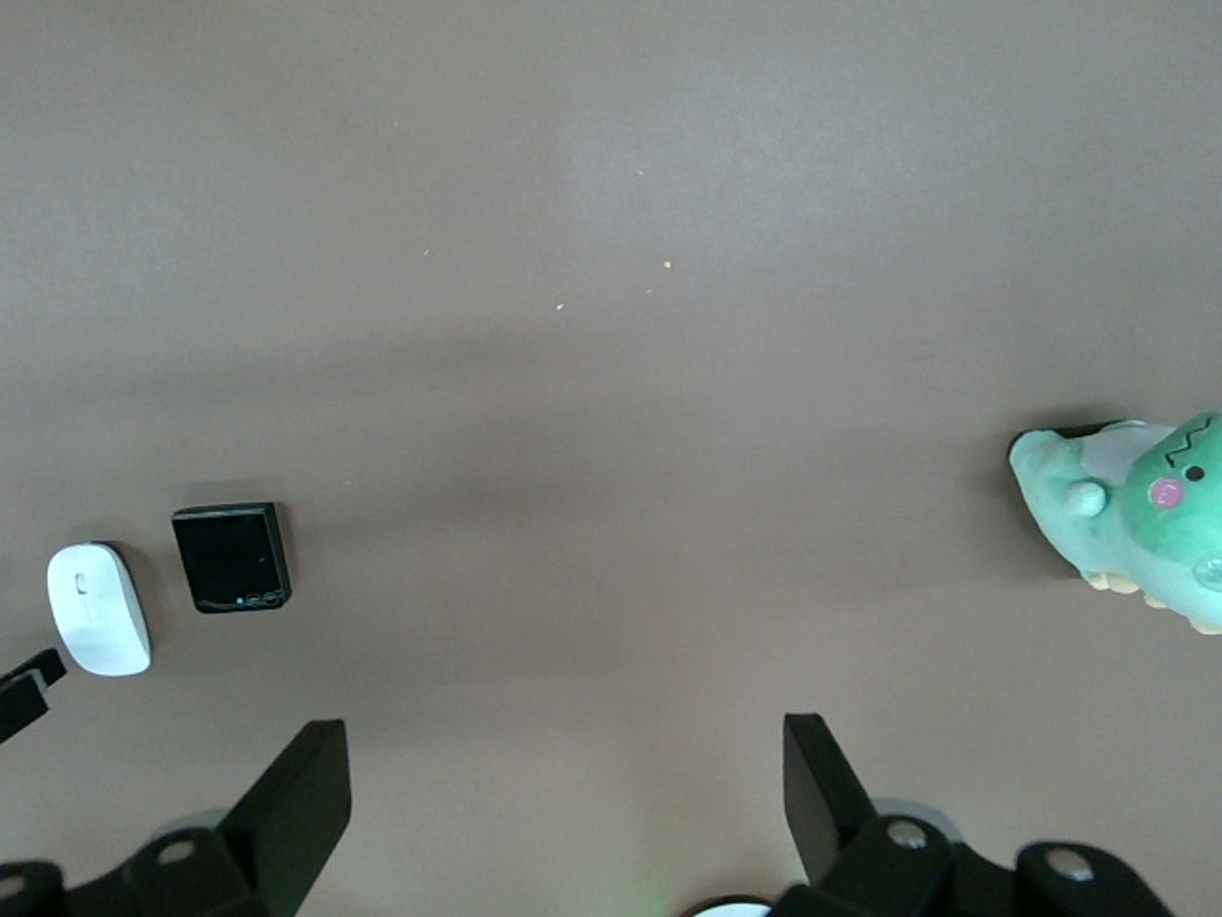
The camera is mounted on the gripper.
Sorting detections by x ascending, would the white mouse come after or before an object sitting exactly at the image centre?
a) before
b) after
a
Starting from the centre of the picture, which direction leads toward the phone, left or right?
a) left
b) right
a
